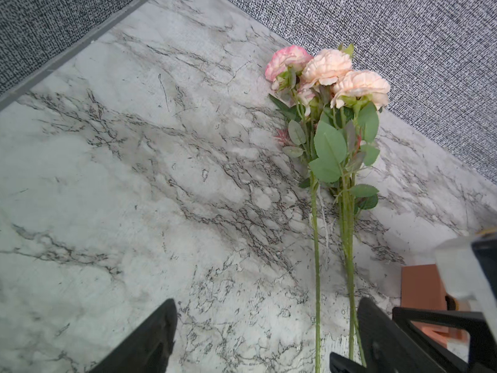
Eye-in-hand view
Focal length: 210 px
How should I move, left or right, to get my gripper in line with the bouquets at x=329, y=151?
right
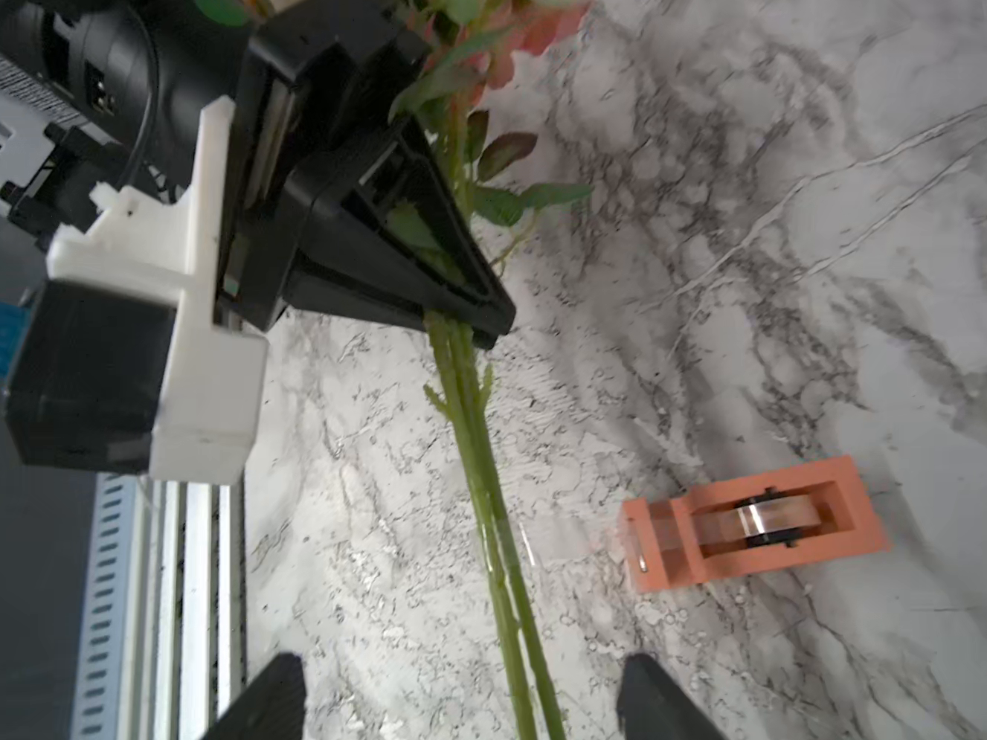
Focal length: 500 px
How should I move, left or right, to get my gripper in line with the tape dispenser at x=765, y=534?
right
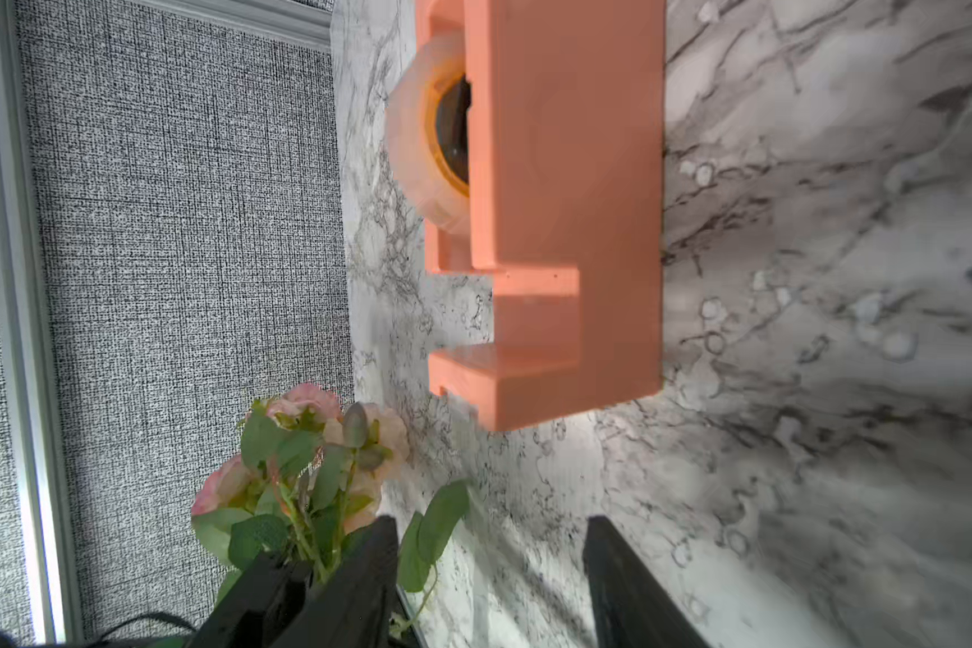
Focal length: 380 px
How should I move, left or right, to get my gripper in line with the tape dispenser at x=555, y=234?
right
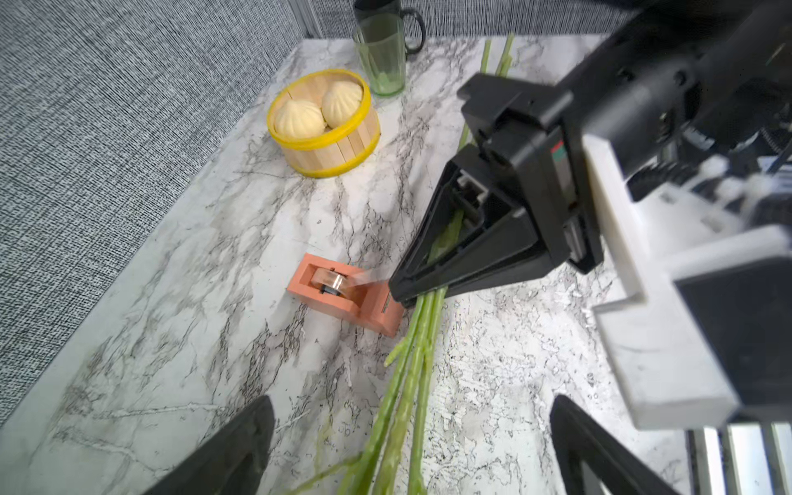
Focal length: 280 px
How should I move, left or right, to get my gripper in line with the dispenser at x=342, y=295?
left
